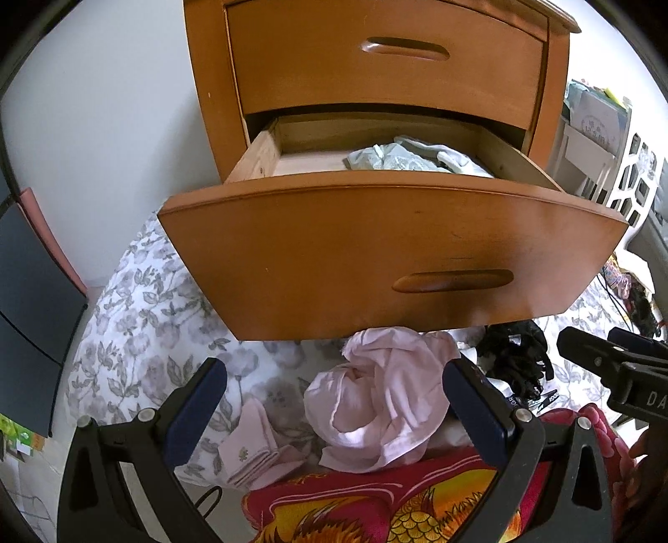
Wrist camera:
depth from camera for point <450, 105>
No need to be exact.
It's roughly 22 cm from the lens.
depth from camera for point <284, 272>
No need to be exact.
It's roughly 16 cm from the lens.
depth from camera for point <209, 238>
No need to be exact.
It's roughly 13 cm from the lens.
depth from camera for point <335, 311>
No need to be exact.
It's roughly 19 cm from the lens.
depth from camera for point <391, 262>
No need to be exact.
It's roughly 15 cm from the lens.
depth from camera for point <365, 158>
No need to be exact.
It's roughly 30 cm from the lens.
